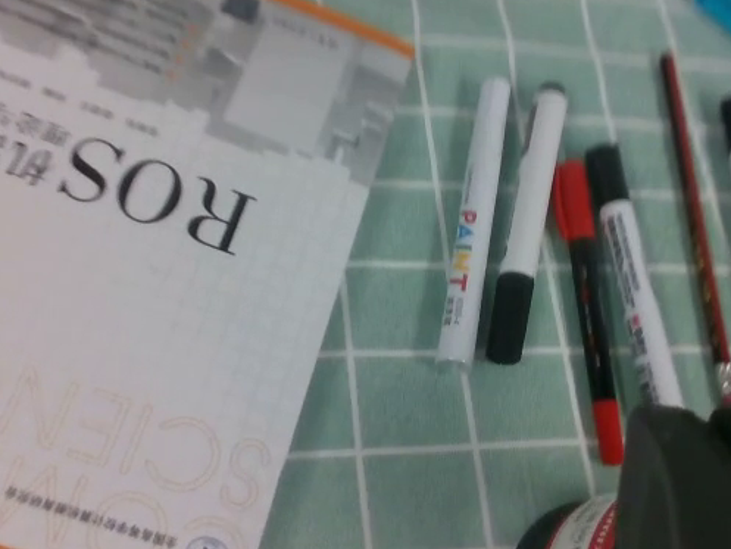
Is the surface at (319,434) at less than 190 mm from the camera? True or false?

false

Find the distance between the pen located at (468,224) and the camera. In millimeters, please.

approximately 375 mm

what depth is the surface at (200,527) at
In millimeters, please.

approximately 295 mm

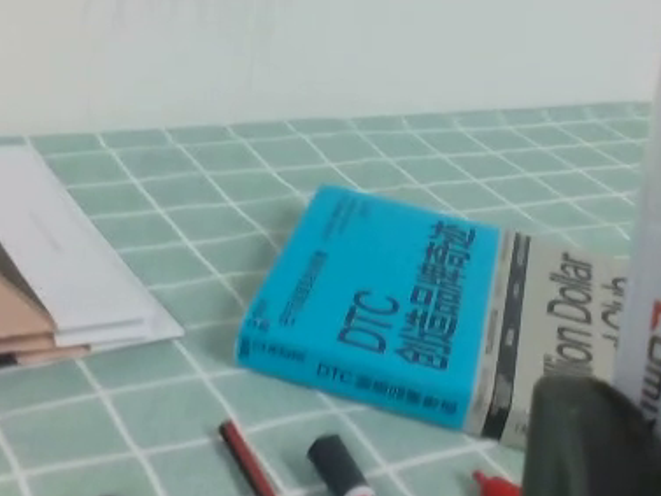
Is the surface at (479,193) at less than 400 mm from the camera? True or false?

false

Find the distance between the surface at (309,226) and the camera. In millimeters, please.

approximately 525 mm

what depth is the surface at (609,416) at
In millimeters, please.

approximately 101 mm

